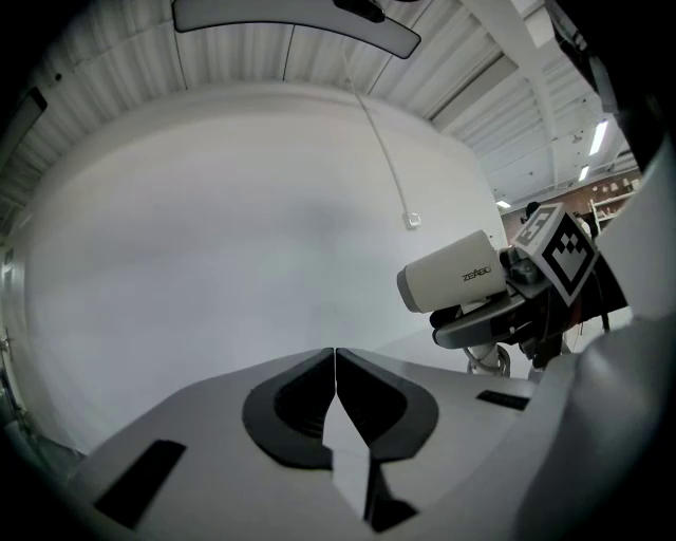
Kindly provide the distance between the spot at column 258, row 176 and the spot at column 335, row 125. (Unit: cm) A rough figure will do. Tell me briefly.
Looks like 54 centimeters.
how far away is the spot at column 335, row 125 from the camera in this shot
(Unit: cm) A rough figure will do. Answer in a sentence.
It's about 69 centimeters away.
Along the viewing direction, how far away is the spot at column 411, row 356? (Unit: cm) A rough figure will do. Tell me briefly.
Estimated at 64 centimeters.
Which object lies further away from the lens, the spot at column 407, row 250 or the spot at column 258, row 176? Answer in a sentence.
The spot at column 407, row 250 is the farther one.
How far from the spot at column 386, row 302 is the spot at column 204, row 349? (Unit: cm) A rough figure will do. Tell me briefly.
approx 69 centimeters
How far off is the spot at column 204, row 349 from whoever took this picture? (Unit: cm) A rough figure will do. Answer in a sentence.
It's roughly 40 centimeters from the lens.
